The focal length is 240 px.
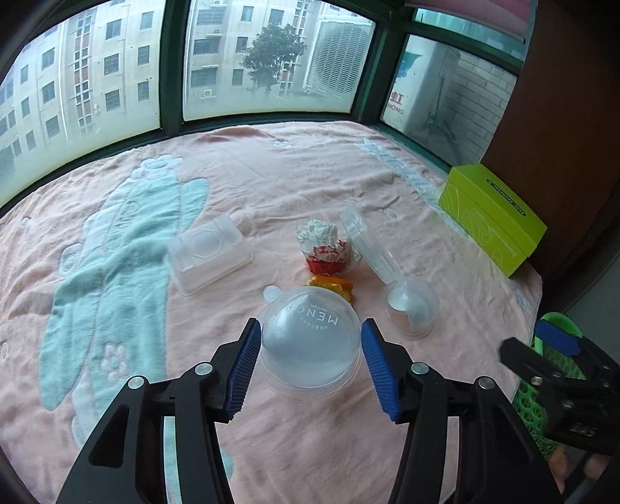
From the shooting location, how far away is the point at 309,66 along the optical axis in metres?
0.508

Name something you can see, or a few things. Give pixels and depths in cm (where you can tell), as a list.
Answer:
- clear plastic cup [310,349]
- clear rectangular container [209,252]
- red-and-white wrapper [325,248]: 21.4 cm
- pink towel [271,174]: 36.3 cm

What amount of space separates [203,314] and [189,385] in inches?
5.62

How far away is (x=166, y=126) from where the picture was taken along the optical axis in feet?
1.338

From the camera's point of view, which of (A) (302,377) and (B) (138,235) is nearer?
(A) (302,377)

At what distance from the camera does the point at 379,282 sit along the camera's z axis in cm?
25.6

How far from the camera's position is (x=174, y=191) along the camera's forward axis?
30.0 centimetres

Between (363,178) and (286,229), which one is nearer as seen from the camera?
(286,229)

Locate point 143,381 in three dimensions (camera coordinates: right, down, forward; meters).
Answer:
(-0.059, 0.042, 0.062)

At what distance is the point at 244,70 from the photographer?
0.432 meters

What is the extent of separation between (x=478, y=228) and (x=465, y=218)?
0.110 ft

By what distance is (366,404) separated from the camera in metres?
0.167

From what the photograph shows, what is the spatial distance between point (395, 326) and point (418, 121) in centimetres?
101.5

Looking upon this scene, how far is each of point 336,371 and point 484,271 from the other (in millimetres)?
321

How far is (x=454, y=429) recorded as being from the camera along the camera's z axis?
0.500ft

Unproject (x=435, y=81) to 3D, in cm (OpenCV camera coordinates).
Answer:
(53.7, -77.9, 68.5)

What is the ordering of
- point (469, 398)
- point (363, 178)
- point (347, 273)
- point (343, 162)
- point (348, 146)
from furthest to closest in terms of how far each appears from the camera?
1. point (348, 146)
2. point (343, 162)
3. point (363, 178)
4. point (347, 273)
5. point (469, 398)

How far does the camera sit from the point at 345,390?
174mm
